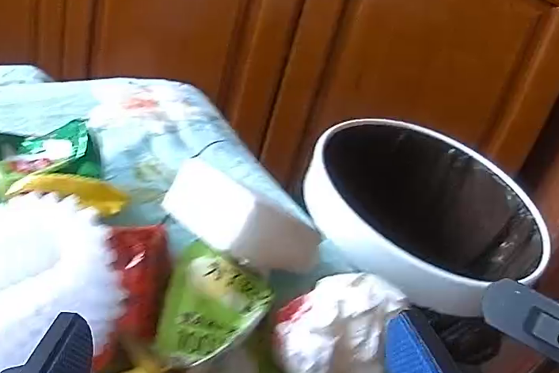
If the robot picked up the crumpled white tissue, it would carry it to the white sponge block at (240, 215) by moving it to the left in the frame.
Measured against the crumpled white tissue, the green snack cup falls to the left in the image.
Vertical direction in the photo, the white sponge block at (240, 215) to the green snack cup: down.
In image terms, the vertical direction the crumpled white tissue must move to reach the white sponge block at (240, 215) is up.
